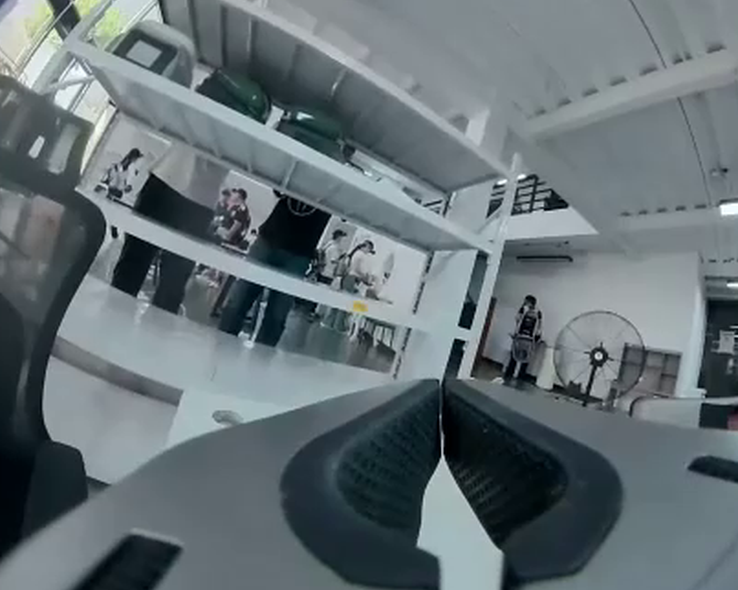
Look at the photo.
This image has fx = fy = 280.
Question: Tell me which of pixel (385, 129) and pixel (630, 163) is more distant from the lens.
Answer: Pixel (630, 163)

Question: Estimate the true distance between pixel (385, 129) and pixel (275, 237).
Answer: 3.0 ft

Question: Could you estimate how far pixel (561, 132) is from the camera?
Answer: 5.9 ft

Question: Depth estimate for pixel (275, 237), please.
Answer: 5.6 ft

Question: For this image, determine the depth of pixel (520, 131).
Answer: 6.5 ft

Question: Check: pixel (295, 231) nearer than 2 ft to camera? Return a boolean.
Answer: False

